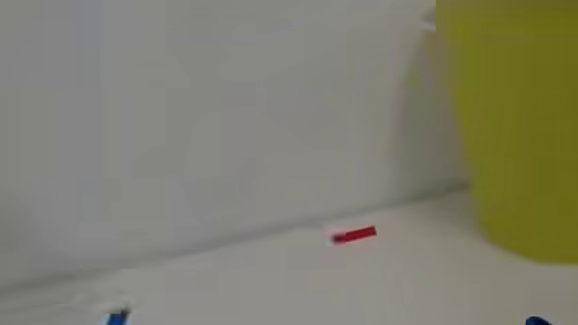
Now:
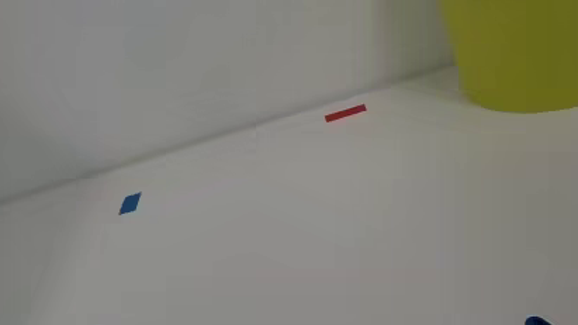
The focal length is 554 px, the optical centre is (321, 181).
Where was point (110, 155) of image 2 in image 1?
[98, 257]
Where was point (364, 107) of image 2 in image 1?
[374, 230]
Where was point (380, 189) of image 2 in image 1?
out of view
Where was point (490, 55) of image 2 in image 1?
[512, 200]
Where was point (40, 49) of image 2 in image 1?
[35, 148]
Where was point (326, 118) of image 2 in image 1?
[333, 238]
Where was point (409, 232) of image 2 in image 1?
out of view
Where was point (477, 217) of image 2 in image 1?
out of view
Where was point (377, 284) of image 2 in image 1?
out of view
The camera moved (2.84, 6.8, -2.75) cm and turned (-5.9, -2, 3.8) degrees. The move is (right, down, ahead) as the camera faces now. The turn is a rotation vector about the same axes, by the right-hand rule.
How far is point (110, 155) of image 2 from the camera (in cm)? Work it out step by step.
In image 1: (98, 257)
Lens distortion: small
Corrected for the turn = (98, 257) rotated by (5.9, 2, -3.8) degrees = (126, 213)
Disparity in y = 213 - 155 = 58 px
Pixels from centre = 213 - 181 = 32 px
Depth = (focal length * move down - pixels from centre * move ahead) / disparity = (554 * 6.8 - 32 * (-2.75)) / 58 = (3767.2 - (-88)) / 58 = 3855.2 / 58 = 66.5 cm
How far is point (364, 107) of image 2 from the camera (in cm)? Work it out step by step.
In image 1: (374, 230)
Lens distortion: small
Corrected for the turn = (374, 230) rotated by (5.9, 2, -3.8) degrees = (395, 169)
Disparity in y = 169 - 107 = 62 px
Pixels from centre = 169 - 181 = -12 px
Depth = (focal length * move down - pixels from centre * move ahead) / disparity = (554 * 6.8 - (-12) * (-2.75)) / 62 = (3767.2 - 33) / 62 = 3734.2 / 62 = 60.2 cm
